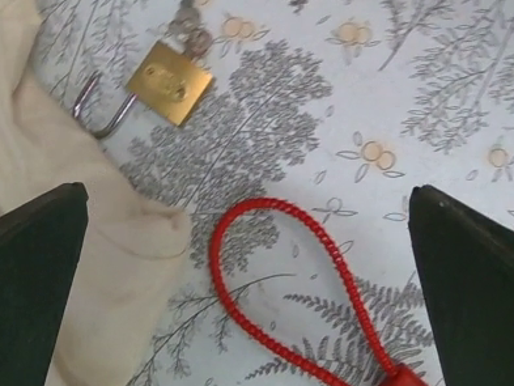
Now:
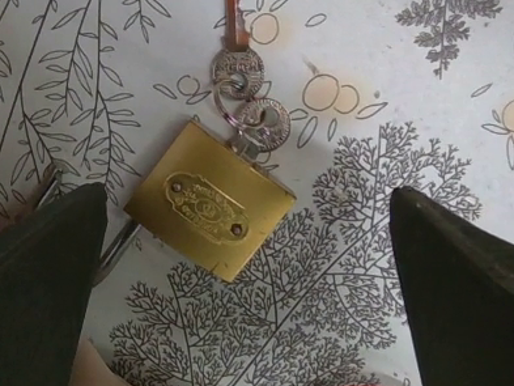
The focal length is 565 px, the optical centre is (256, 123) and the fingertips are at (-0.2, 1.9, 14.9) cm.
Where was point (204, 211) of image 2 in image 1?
[163, 82]
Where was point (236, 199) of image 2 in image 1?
[179, 76]
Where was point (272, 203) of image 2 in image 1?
[199, 79]
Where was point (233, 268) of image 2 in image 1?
[180, 114]
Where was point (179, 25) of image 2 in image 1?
out of view
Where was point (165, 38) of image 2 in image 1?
[153, 6]
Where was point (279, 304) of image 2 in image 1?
[213, 151]
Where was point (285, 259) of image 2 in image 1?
[215, 122]
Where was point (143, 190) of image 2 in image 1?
[135, 76]
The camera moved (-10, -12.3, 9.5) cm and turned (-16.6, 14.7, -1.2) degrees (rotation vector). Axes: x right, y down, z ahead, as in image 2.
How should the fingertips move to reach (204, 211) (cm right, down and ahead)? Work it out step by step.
In image 1: (163, 82)
Lens distortion: small
Without the rotation = (163, 82) rotated by (16.6, -14.7, 1.2) degrees = (-7, -107)
Shift in y = -107 - 211 = -318 px
Pixels from centre = -107 - 123 = -230 px
Depth = (focal length * move down - pixels from centre * move ahead) / shift = (565 * (-12.3) - (-230) * 9.5) / (-318) = (-6949.5 - (-2185)) / (-318) = -4764.5 / (-318) = 15.0 cm
Right of the camera = (x - centre x) * depth / focal length = (204 - 256) * 15.0 / 565 = -1.4 cm
Down from the camera = (y - centre y) * depth / focal length = (211 - 123) * 15.0 / 565 = 2.3 cm
Offset = (right, down, depth) - fingertips = (-1.4, 2.3, 15.0) - (-0.2, 1.9, 14.9) = (-1.2, 0.4, 0.1) cm
Would closing now pinch that exact spot? yes
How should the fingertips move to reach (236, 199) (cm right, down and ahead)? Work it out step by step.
In image 1: (179, 76)
Lens distortion: small
Without the rotation = (179, 76) rotated by (16.6, -14.7, 1.2) degrees = (12, -113)
Shift in y = -113 - 199 = -312 px
Pixels from centre = -113 - 123 = -236 px
Depth = (focal length * move down - pixels from centre * move ahead) / shift = (565 * (-12.3) - (-236) * 9.5) / (-312) = (-6949.5 - (-2242)) / (-312) = -4707.5 / (-312) = 15.1 cm
Right of the camera = (x - centre x) * depth / focal length = (236 - 256) * 15.1 / 565 = -0.5 cm
Down from the camera = (y - centre y) * depth / focal length = (199 - 123) * 15.1 / 565 = 2.0 cm
Offset = (right, down, depth) - fingertips = (-0.5, 2.0, 15.1) - (-0.2, 1.9, 14.9) = (-0.3, 0.1, 0.2) cm
Would closing now pinch that exact spot? yes
